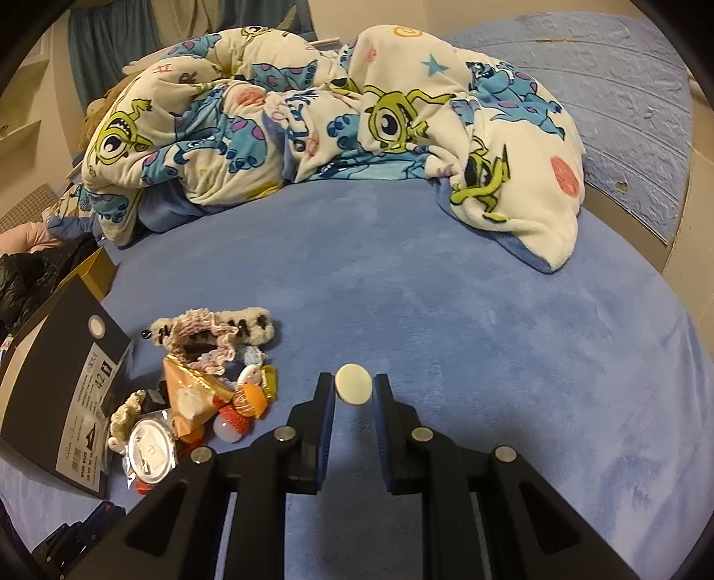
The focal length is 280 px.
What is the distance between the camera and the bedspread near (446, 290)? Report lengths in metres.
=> The range from the camera to the bedspread near (446, 290) is 0.221 metres.
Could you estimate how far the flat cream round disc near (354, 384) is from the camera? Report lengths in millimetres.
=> The depth of the flat cream round disc near (354, 384) is 124 millimetres.
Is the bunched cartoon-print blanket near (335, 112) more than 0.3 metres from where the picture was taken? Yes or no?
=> Yes.
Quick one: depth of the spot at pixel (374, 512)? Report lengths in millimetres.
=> From the viewpoint of this photo, the spot at pixel (374, 512) is 117 millimetres away.
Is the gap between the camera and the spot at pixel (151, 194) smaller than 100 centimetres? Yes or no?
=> Yes.
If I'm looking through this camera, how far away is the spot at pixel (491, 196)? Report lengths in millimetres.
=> From the lens, the spot at pixel (491, 196) is about 237 millimetres away.
